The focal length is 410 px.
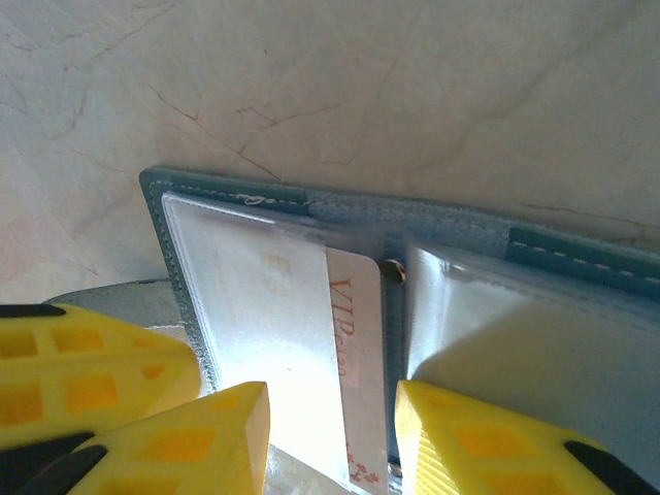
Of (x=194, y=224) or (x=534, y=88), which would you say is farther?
(x=194, y=224)

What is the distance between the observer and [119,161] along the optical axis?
12.4 cm

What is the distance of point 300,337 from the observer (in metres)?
0.105

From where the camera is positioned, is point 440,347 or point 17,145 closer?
point 440,347

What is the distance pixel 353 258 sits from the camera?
0.084m

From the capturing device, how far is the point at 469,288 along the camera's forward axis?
73 millimetres

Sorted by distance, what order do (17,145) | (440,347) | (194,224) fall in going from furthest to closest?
(17,145) → (194,224) → (440,347)

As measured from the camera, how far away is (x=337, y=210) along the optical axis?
87 millimetres

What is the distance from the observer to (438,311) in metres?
0.079

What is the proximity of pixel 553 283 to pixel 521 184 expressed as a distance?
0.017 meters

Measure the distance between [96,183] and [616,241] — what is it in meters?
0.147

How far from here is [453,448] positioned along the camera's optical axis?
0.062m

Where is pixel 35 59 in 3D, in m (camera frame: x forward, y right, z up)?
(0.121, -0.087, 0.057)

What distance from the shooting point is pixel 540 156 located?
0.212 feet

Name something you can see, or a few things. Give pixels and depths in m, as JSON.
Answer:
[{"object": "open holder", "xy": [443, 221], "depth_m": 0.076}, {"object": "card", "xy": [345, 310], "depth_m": 0.092}]

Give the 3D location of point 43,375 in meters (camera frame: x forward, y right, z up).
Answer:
(0.084, -0.059, -0.027)

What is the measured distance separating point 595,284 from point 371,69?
0.172 feet

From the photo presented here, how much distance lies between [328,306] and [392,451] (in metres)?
0.047
